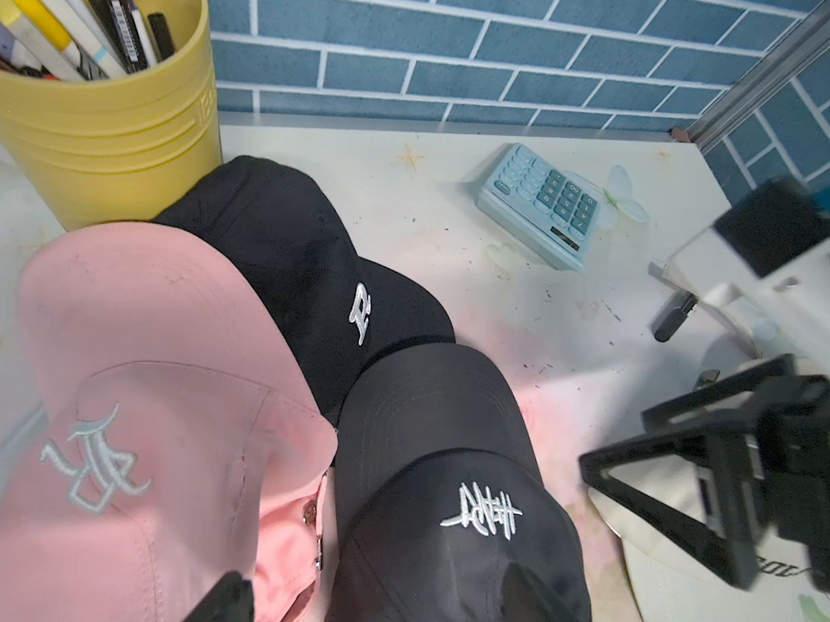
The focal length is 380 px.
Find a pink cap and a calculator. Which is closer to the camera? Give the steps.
Pink cap: pixel (184, 450), depth ≈ 17.5 cm
Calculator: pixel (543, 202), depth ≈ 40.1 cm
Compare the depths: 17.5 < 40.1
Closer: pink cap
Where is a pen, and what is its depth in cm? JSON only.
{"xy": [66, 68], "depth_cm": 20.2}
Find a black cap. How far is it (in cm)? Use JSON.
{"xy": [349, 309], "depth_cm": 24.8}
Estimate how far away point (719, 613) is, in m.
0.318
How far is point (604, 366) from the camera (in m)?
0.380
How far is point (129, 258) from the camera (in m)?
0.204
